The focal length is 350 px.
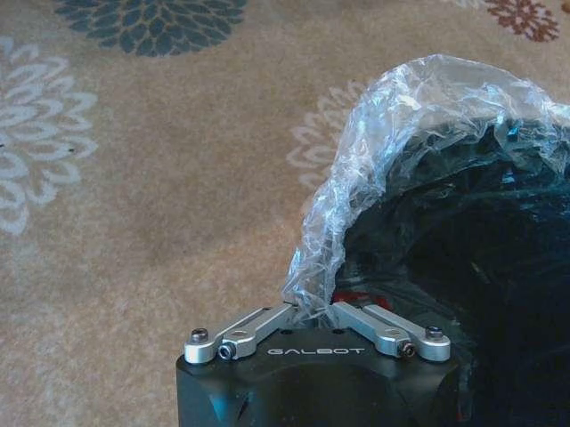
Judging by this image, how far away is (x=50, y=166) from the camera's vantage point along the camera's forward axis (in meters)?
0.514

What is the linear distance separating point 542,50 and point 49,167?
111.8 centimetres

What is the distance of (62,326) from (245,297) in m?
0.225

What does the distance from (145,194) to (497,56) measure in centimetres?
85.7

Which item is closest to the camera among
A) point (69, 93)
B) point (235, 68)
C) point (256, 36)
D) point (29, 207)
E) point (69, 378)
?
point (69, 378)

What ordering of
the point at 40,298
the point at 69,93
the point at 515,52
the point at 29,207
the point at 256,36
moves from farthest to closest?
the point at 515,52 → the point at 256,36 → the point at 69,93 → the point at 29,207 → the point at 40,298

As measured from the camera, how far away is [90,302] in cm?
44.3

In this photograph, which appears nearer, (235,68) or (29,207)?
(29,207)

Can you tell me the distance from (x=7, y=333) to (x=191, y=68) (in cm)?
50.1

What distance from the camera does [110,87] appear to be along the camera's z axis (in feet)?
1.961

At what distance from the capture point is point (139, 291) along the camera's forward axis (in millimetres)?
459

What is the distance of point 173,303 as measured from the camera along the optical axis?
45.9cm

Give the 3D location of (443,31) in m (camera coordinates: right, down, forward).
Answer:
(0.380, -0.452, 0.841)

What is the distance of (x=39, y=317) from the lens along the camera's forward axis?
42.5 cm

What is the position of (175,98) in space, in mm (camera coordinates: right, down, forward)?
(-196, -210, 612)

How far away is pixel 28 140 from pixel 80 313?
0.288 metres

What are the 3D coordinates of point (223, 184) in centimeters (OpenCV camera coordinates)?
(-10.0, -5.3, 55.1)

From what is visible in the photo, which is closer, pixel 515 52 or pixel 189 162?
pixel 189 162

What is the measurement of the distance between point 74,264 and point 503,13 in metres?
1.149

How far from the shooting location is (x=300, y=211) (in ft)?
1.812

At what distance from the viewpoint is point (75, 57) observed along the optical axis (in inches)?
24.15

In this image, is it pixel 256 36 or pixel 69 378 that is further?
pixel 256 36

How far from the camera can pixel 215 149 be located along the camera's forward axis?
1.895 feet
